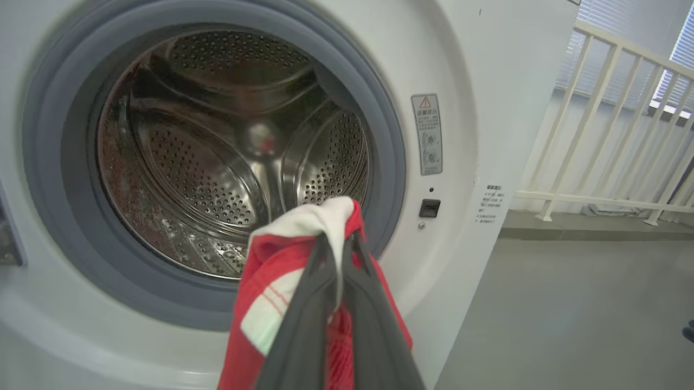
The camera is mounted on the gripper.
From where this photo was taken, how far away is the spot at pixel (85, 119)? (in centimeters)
Roughly 19.4 cm.
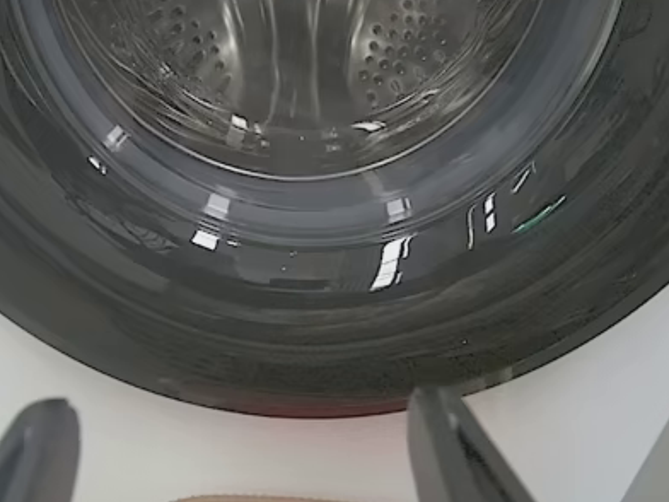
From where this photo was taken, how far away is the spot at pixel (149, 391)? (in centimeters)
Roughly 50.0 cm.
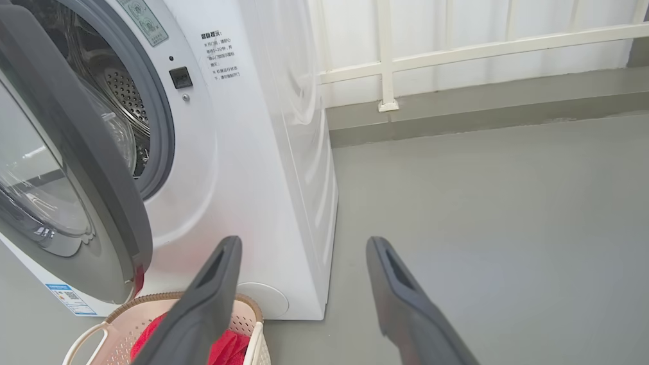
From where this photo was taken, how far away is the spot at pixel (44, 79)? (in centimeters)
Roughly 18.6 cm.
